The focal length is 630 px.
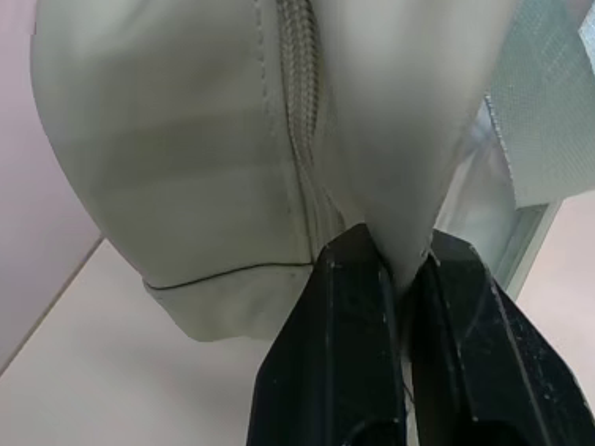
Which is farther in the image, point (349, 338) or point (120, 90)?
point (120, 90)

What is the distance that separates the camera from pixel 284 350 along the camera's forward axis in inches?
2.73

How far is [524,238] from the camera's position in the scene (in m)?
0.203

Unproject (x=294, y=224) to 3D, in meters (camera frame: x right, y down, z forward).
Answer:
(0.000, 0.000, 0.118)

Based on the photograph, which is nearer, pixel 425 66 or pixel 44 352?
pixel 425 66

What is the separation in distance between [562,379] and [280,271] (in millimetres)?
77

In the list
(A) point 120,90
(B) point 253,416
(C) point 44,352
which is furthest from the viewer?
(C) point 44,352

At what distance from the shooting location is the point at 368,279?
0.251ft

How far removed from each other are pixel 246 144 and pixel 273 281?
1.71 inches

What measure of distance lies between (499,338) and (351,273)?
0.066 feet

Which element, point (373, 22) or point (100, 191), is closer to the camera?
point (373, 22)

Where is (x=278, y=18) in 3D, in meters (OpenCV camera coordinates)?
(-0.002, -0.027, 0.082)

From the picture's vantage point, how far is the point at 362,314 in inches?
2.76

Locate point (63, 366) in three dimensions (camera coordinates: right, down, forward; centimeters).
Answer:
(-8.8, 5.4, 24.2)

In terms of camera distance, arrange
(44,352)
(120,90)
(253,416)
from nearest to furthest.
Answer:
1. (253,416)
2. (120,90)
3. (44,352)

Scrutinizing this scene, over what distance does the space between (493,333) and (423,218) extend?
0.054ft

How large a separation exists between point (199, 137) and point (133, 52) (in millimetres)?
18

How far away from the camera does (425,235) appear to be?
0.077 metres

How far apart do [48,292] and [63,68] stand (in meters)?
0.194

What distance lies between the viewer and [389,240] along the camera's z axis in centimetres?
8.0

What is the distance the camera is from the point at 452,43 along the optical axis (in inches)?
2.58

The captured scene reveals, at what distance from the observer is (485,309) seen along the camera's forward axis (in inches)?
2.70

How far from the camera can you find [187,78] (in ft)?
0.290
